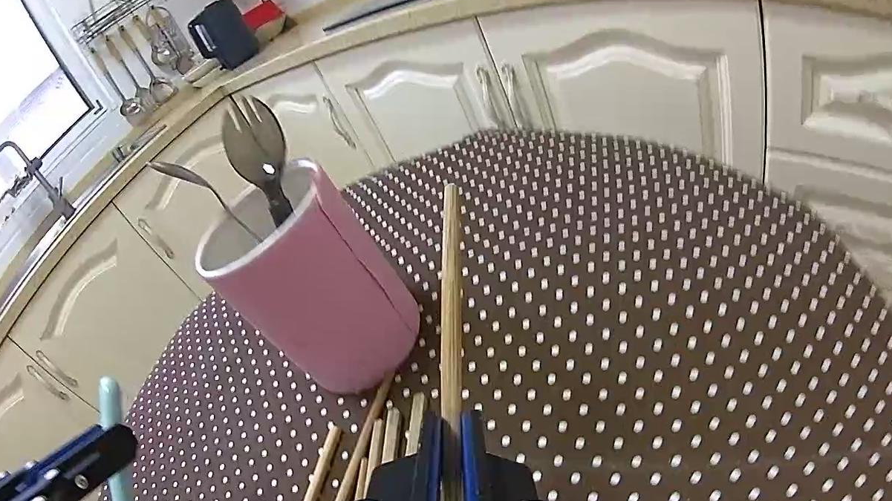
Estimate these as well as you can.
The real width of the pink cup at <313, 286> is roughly 75 mm.
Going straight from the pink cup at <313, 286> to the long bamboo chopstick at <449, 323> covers 88 mm.
